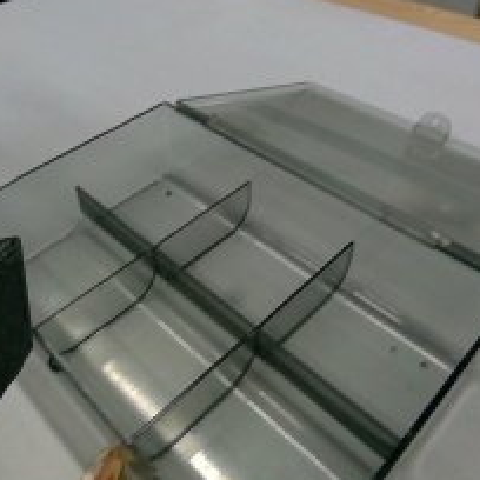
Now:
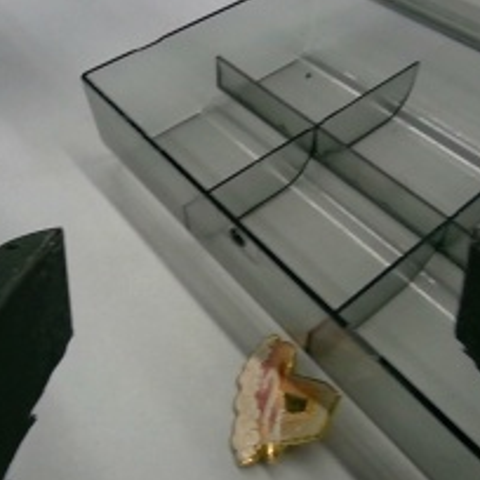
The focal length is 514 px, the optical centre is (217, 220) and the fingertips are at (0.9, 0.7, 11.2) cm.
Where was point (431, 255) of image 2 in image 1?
[252, 358]
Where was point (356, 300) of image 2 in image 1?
[174, 407]
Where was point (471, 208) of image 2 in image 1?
[279, 316]
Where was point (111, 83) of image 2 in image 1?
out of view
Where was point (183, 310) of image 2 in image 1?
[30, 431]
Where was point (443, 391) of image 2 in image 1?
out of view
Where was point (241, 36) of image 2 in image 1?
[103, 165]
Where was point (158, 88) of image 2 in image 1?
[21, 220]
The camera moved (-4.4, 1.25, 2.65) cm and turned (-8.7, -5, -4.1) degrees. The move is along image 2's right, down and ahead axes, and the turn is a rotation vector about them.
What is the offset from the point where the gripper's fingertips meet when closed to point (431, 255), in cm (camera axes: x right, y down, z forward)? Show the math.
In image 1: (252, 358)
Lens distortion: small
With the camera's turn undone = (252, 358) rotated by (8.7, 5, 4.1) degrees = (289, 282)
Shift in x = 289 - 431 = -142 px
Pixels from centre = 289 - 217 = 72 px
Depth = (focal length * move right - pixels from centre * move ahead) / shift = (514 * (-4.4) - 72 * 2.65) / (-142) = (-2261.6 - 190.8) / (-142) = -2452.4 / (-142) = 17.3 cm
Right of the camera = (x - centre x) * depth / focal length = (431 - 217) * 17.3 / 514 = 7.2 cm
Down from the camera = (y - centre y) * depth / focal length = (255 - 220) * 17.3 / 514 = 1.2 cm
Offset = (right, down, depth) - fingertips = (7.2, 1.2, 17.3) - (0.9, 0.7, 11.2) = (6.3, 0.5, 6.1) cm
Would closing now pinch that exact spot? no
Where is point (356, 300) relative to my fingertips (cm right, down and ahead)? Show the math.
In image 1: (174, 407)
Lens distortion: small
With the camera's turn undone = (174, 407) rotated by (8.7, 5, 4.1) degrees = (210, 320)
Shift in x = 210 - 356 = -146 px
Pixels from centre = 210 - 217 = -7 px
Depth = (focal length * move right - pixels from centre * move ahead) / shift = (514 * (-4.4) - (-7) * 2.65) / (-146) = (-2261.6 - (-18.55)) / (-146) = -2243.05 / (-146) = 15.4 cm
Right of the camera = (x - centre x) * depth / focal length = (356 - 217) * 15.4 / 514 = 4.2 cm
Down from the camera = (y - centre y) * depth / focal length = (300 - 220) * 15.4 / 514 = 2.4 cm
Offset = (right, down, depth) - fingertips = (4.2, 2.4, 15.4) - (0.9, 0.7, 11.2) = (3.3, 1.7, 4.2) cm
Would closing now pinch that exact spot? no
